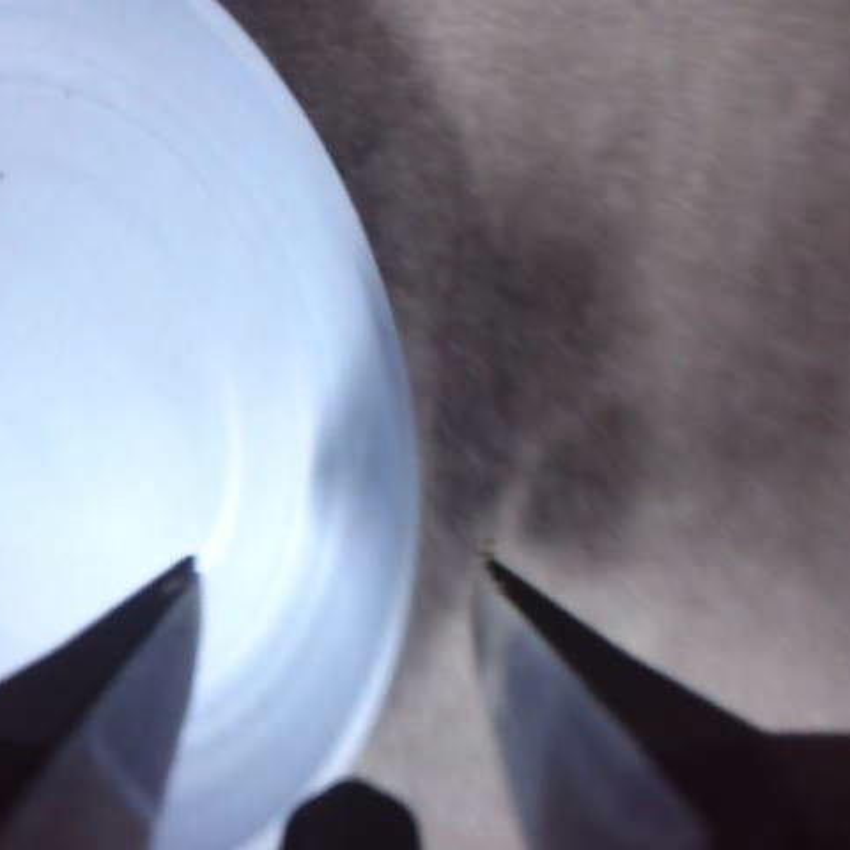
Give the straight-line distance between the plate at (23, 388) and the tool tip. In m, please.
0.095 m
